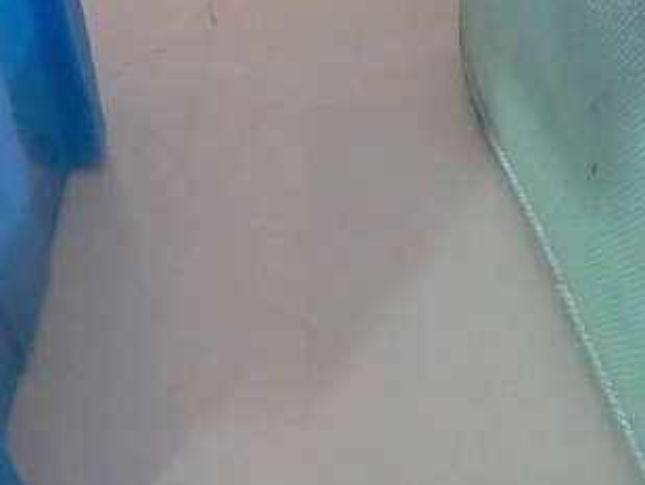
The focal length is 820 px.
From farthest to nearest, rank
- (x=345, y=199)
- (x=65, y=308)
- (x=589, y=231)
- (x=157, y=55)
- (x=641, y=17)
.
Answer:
(x=157, y=55) > (x=345, y=199) > (x=65, y=308) > (x=589, y=231) > (x=641, y=17)

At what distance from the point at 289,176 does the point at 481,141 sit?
61 mm

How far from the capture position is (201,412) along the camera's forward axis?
0.638 ft

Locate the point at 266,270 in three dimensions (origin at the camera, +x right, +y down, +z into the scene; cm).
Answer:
(-1.6, 0.8, 22.9)

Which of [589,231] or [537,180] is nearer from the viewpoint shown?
[589,231]

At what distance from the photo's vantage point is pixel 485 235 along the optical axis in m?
0.239

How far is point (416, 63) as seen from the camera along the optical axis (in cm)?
30.3

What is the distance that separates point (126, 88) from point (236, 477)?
165 mm

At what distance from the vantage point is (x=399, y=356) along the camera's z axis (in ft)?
0.680

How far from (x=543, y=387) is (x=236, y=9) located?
203mm

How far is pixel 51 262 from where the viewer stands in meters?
0.232

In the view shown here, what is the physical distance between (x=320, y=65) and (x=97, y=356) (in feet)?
0.476

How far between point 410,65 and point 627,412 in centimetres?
15.8

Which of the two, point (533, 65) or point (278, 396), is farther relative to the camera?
point (533, 65)

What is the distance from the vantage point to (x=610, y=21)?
7.10 inches

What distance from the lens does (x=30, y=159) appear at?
0.218 metres

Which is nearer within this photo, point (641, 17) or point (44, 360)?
point (641, 17)

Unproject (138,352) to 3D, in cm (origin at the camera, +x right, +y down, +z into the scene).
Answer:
(-4.8, 2.8, 20.8)

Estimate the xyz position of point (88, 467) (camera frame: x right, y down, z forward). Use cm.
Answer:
(-5.4, 5.2, 18.3)

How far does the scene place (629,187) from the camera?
0.177m

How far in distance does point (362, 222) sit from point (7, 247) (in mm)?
101

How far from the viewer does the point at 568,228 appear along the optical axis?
0.207 metres

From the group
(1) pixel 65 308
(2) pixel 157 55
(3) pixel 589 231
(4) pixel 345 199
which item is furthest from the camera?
(2) pixel 157 55
